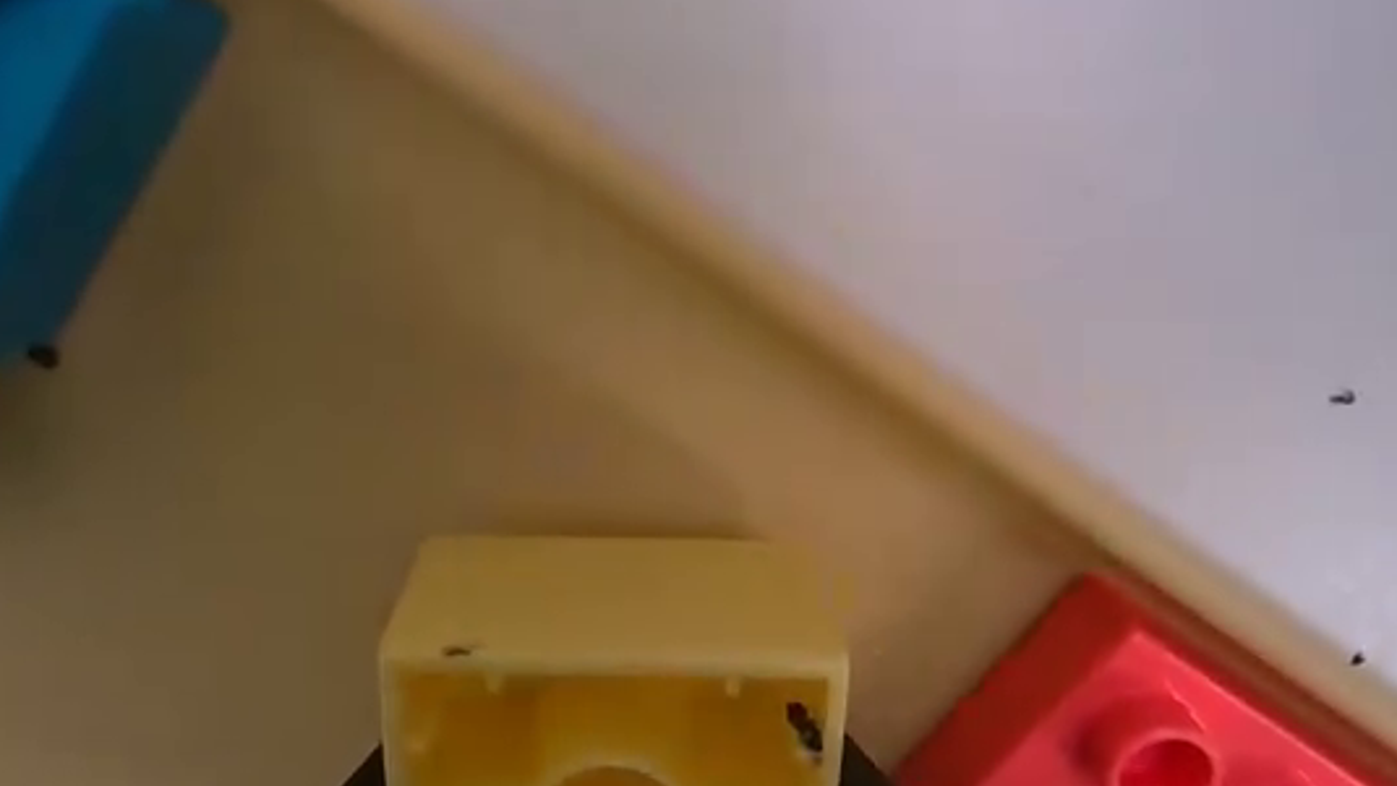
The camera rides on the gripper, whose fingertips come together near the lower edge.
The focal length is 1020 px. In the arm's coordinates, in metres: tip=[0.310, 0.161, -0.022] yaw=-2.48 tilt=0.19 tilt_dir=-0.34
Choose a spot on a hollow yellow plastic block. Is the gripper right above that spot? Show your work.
Hollow yellow plastic block: pixel (614, 609)
Where the gripper would land: (609, 784)
Gap right in the image ≈ 0.001 m
Gap up in the image ≈ 0.023 m
Image right, in the arm's axes = (cos(yaw), sin(yaw)) = (cos(-2.48), sin(-2.48)) = (-0.789, -0.614)
Image up, in the arm's axes = (-sin(yaw), cos(yaw)) = (0.614, -0.789)
Move = gap right · image right + gap up · image up = 0.001 · (-0.789, -0.614) + 0.023 · (0.614, -0.789) = (0.013, -0.019) m
Target = tip + move = (0.310, 0.161) + (0.013, -0.019) = (0.323, 0.142) m
Distance to move = √(0.013² + (-0.019)²) = 0.023 m
Lined up (within 0.02 m)? 0.023 ≥ 0.02, so no
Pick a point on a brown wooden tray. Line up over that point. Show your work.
Brown wooden tray: pixel (403, 356)
Where the gripper would land: (609, 784)
Gap right in the image ≈ -0.018 m
Gap up in the image ≈ 0.040 m
Image right, in the arm's axes = (cos(yaw), sin(yaw)) = (cos(-2.48), sin(-2.48)) = (-0.789, -0.614)
Image up, in the arm's axes = (-sin(yaw), cos(yaw)) = (0.614, -0.789)
Move = gap right · image right + gap up · image up = -0.018 · (-0.789, -0.614) + 0.040 · (0.614, -0.789) = (0.039, -0.021) m
Target = tip + move = (0.310, 0.161) + (0.039, -0.021) = (0.349, 0.140) m
Distance to move = √(0.039² + (-0.021)²) = 0.044 m
Already lined up (within 0.02 m)? 0.044 ≥ 0.02, so no
